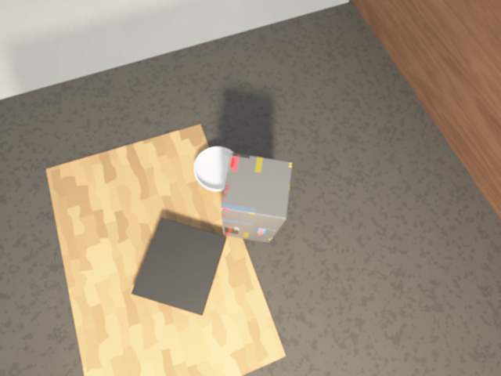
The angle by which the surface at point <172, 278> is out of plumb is 90 degrees.
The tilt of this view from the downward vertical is 19 degrees.
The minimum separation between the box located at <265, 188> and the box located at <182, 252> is 0.4cm.
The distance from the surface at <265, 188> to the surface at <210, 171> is 21.5cm.
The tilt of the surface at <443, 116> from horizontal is 90 degrees.
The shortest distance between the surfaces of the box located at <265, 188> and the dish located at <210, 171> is 0.8cm.
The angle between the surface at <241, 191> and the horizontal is 0 degrees.
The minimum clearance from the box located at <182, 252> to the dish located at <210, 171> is 7.3cm.
